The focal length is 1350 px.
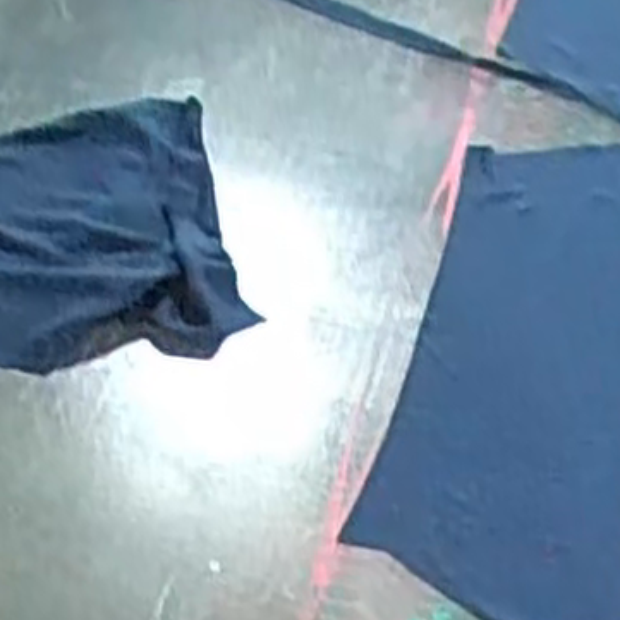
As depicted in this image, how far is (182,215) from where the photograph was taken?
0.82 m

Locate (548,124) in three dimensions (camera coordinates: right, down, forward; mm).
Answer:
(163, -127, 921)

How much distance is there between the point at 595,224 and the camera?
2.879ft

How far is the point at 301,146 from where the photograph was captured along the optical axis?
0.89 meters

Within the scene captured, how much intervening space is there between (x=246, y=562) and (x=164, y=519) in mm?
48

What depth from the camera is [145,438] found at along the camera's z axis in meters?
0.72

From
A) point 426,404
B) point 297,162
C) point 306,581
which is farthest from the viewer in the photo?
point 297,162

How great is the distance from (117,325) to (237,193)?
136mm

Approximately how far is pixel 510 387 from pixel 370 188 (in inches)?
6.90

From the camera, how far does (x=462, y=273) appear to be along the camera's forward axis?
0.82m

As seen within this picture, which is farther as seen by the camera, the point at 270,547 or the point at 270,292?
the point at 270,292

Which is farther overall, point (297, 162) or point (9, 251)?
point (297, 162)

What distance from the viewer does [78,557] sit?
66.8cm

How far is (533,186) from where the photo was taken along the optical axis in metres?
0.89

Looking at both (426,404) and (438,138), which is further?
(438,138)

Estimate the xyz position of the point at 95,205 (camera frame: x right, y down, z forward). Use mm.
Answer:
(-129, -63, 823)

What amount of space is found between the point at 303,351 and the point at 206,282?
69 mm

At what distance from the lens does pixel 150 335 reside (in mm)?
755

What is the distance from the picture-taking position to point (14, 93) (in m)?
0.91

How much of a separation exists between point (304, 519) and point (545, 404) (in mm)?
169

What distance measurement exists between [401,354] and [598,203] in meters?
0.20

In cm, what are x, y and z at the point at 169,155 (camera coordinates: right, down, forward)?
(-8.8, -9.7, 85.9)

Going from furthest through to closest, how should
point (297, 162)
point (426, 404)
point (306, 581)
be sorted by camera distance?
point (297, 162)
point (426, 404)
point (306, 581)
